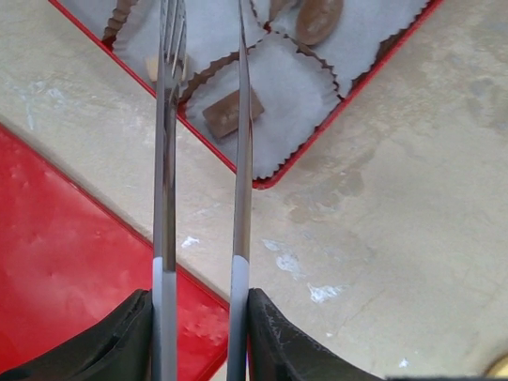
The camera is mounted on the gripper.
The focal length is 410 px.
Once the photo is flipped top to bottom, which side of the frame holds the red tray at (x=10, y=262), left or right?
(A) right (B) left
(B) left
Tapping the red tray at (x=10, y=262) on its left edge sends it which way, away from the centre or toward the centre of the image?
(A) toward the centre (B) away from the centre
(A) toward the centre
